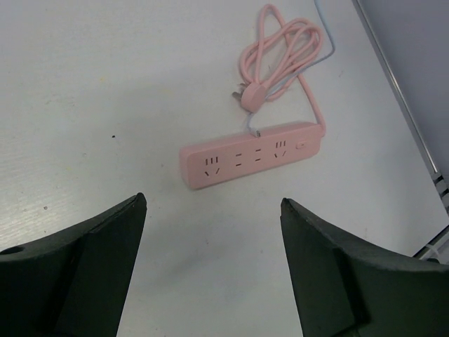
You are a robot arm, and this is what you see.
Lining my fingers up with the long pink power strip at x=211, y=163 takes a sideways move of 9 mm left.
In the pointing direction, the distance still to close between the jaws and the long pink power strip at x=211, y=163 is 121 mm.
